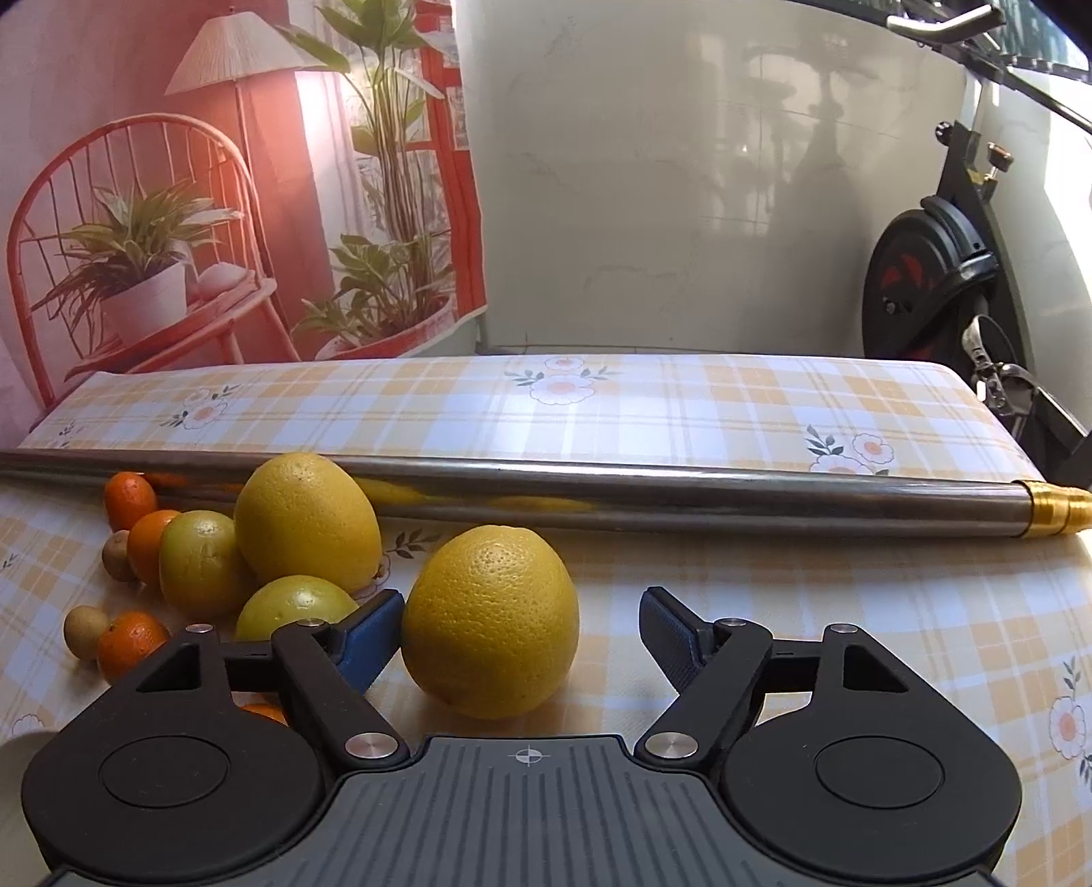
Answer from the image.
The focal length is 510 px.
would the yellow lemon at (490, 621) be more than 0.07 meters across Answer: No
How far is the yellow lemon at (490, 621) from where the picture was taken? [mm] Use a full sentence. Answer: The camera is separated from the yellow lemon at (490, 621) by 113 millimeters.
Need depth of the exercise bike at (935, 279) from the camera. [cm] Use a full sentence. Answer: Measured from the camera, the exercise bike at (935, 279) is 65.9 centimeters away.
